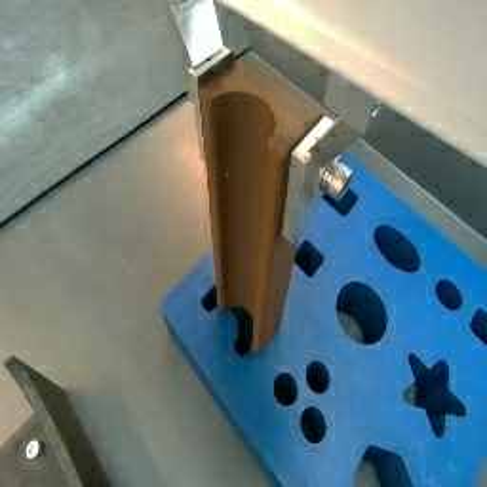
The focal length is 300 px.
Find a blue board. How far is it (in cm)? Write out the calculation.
Location: (379, 305)
Opposite edges: (245, 440), (480, 269)
Span in pixels = √((480 - 245)² + (440 - 269)²) = 291 px
True span ≈ 23.7 cm
Depth = focal length × true span / span in pixels = 300 × 23.7 / 291 = 24.4 cm
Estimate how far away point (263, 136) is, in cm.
12.5
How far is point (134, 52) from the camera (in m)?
0.387
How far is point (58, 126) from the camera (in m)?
0.350
